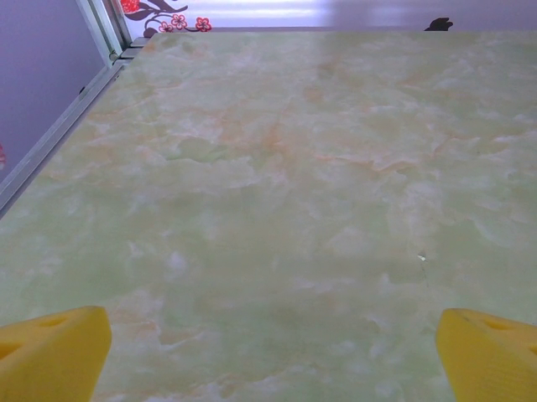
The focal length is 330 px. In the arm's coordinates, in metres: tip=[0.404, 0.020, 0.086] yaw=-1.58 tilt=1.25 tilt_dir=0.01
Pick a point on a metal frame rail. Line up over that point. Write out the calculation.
Metal frame rail: pixel (50, 142)
Where the gripper would land: (280, 374)
Offset right in the picture ≈ -0.214 m
Offset up in the picture ≈ 0.201 m
Picture right, in the arm's axes = (cos(yaw), sin(yaw)) = (cos(-1.58), sin(-1.58)) = (-0.009, -1.000)
Picture up, in the arm's axes = (-sin(yaw), cos(yaw)) = (1.000, -0.009)
Move = offset right * picture right + offset up * picture up = -0.214 * (-0.009, -1.000) + 0.201 * (1.000, -0.009) = (0.203, 0.212) m
Target = tip + move = (0.404, 0.020) + (0.203, 0.212) = (0.607, 0.232) m
Length of the move = sqrt(0.203^2 + 0.212^2) = 0.294 m
Lined up to begin with (within 0.02 m)? 0.294 >= 0.02, so no
